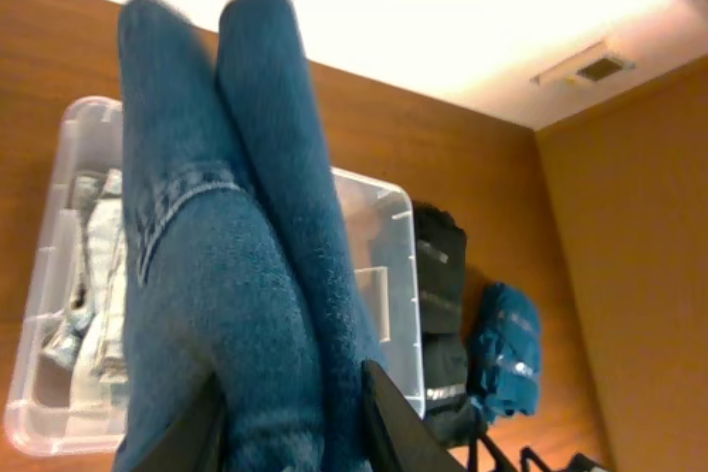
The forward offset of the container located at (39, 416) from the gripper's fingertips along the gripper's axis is 16.0 centimetres.
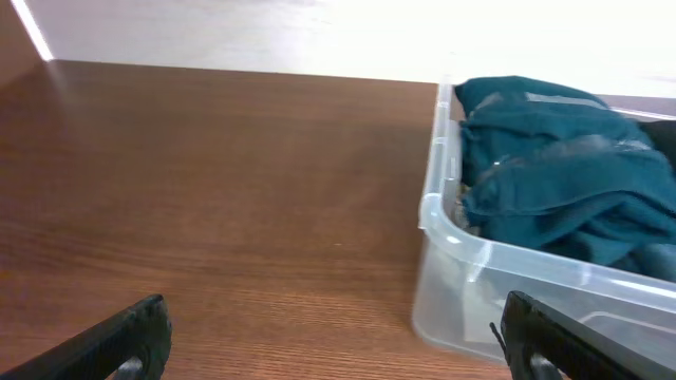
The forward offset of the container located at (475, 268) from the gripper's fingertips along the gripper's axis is 6.5 centimetres.
